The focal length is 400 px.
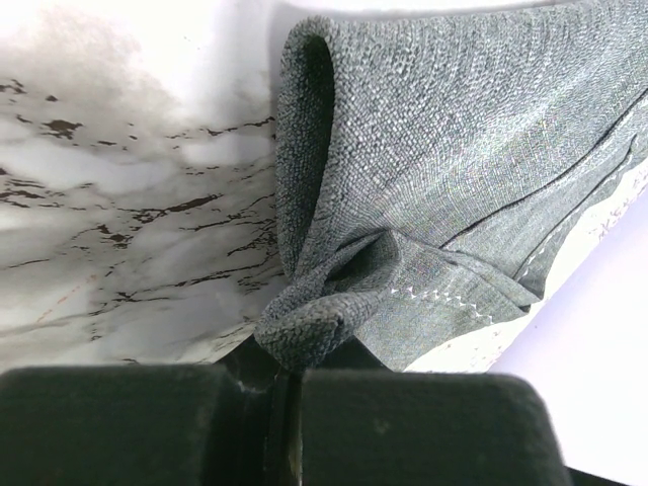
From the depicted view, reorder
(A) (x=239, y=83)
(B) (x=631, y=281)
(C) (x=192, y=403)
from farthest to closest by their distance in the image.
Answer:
(B) (x=631, y=281)
(A) (x=239, y=83)
(C) (x=192, y=403)

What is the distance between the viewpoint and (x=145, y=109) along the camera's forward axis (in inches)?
3.14

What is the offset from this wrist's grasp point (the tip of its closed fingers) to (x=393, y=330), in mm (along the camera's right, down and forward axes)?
(44, 28, 75)

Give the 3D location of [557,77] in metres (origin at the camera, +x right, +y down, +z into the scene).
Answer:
(0.073, -0.054, 0.125)

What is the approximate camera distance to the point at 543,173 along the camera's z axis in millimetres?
200

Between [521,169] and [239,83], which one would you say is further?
[521,169]

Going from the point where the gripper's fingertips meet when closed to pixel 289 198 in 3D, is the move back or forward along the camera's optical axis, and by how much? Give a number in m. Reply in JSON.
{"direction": "back", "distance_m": 0.041}

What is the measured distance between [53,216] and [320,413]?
0.079 metres

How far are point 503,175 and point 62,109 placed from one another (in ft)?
0.523

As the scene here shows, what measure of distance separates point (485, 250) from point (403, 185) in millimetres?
144

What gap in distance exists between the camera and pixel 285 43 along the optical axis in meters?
0.088

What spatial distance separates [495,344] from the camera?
45.8 cm

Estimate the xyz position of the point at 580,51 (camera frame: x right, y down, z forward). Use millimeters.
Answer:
(83, -64, 128)

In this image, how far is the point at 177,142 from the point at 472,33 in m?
0.074

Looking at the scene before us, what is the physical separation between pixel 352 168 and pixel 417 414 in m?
0.071

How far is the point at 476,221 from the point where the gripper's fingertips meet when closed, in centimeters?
9.5

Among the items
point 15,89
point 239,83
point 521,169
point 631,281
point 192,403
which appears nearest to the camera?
point 192,403

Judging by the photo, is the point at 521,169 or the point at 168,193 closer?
the point at 168,193

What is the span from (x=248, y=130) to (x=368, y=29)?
36 mm

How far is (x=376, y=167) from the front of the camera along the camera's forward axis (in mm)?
98

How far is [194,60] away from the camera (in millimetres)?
80

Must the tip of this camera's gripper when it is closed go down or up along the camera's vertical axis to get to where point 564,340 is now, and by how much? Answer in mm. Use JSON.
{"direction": "down", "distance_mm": 117}

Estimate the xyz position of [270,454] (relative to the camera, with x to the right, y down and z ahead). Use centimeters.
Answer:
(-0.9, 3.2, 6.1)

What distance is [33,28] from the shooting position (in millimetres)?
62

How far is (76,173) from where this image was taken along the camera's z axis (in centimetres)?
8.0

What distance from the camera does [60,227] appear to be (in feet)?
0.277

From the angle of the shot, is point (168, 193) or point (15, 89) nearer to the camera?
point (15, 89)
